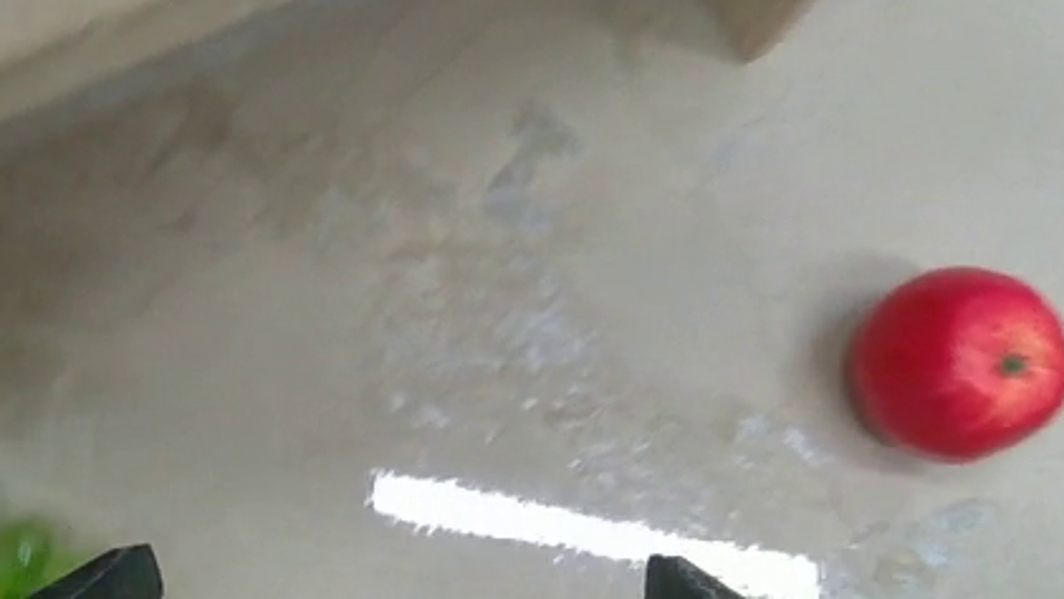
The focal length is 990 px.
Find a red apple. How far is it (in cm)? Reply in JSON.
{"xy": [959, 370], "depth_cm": 36.2}
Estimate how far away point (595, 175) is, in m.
0.423
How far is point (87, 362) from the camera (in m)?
0.375
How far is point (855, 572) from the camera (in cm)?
41.2
